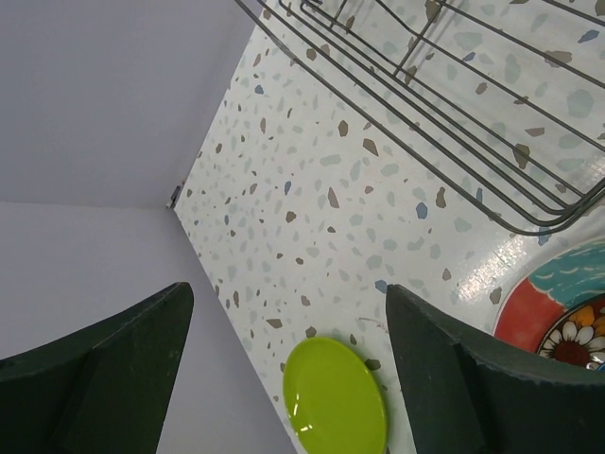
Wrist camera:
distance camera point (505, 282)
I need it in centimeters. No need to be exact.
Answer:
Maybe 30 centimeters.
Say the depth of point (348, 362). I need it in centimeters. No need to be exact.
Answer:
Depth: 40 centimeters.
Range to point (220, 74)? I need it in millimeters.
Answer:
Roughly 587 millimeters from the viewpoint.
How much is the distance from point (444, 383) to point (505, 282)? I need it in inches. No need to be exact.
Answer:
The distance is about 10 inches.
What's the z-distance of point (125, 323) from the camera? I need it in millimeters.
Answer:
98 millimeters from the camera.
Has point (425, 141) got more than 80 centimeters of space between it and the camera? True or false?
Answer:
False.
